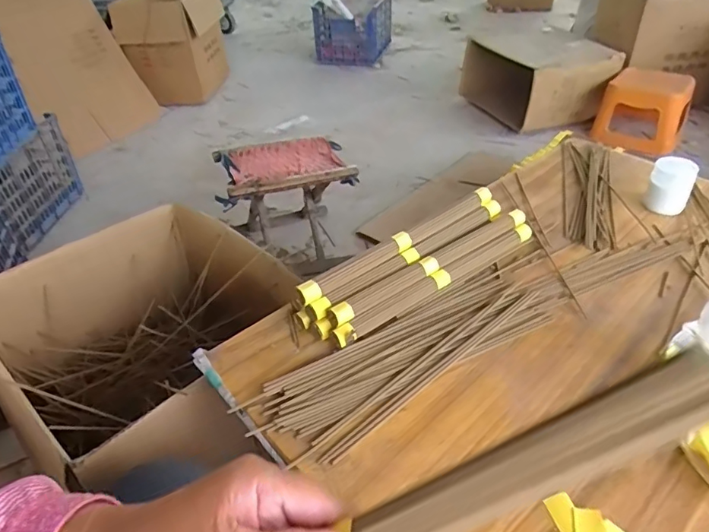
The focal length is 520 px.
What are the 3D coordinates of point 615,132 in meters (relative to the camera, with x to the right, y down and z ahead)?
(0.907, -0.464, 1.821)

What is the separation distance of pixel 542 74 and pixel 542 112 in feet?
0.484

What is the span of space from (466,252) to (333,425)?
0.292 meters

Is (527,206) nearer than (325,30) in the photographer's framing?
Yes

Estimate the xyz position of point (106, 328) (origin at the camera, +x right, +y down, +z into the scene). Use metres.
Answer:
(-0.440, 0.111, 0.929)

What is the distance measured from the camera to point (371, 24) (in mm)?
2430

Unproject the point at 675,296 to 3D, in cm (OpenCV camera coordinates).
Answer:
(38.1, 3.6, 62.1)

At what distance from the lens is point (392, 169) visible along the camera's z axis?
1.907 metres

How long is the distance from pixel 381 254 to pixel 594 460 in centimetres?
45.0

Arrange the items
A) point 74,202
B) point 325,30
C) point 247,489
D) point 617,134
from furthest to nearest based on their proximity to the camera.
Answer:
1. point 325,30
2. point 617,134
3. point 74,202
4. point 247,489

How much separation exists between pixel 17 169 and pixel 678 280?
1631 millimetres

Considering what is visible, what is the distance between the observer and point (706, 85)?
1.973 meters

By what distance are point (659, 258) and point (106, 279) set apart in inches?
32.73

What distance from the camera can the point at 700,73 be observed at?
1938 millimetres

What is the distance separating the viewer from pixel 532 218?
750 mm

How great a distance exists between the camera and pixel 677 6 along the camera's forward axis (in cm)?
184.8

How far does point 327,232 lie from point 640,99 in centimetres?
117.5

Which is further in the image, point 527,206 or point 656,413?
point 527,206

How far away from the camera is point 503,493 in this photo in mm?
197

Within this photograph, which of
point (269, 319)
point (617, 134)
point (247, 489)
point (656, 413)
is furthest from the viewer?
point (617, 134)

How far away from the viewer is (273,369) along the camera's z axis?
555 millimetres

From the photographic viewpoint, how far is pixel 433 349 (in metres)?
0.562

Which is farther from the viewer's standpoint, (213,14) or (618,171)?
(213,14)
